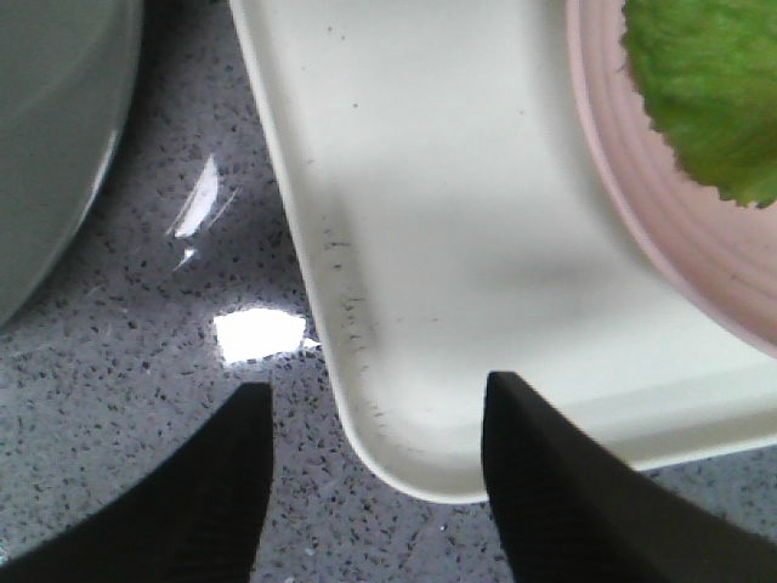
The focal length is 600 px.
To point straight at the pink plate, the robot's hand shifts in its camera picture up.
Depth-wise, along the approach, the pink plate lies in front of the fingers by 2.4 inches.
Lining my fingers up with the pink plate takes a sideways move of 3.8 inches right.
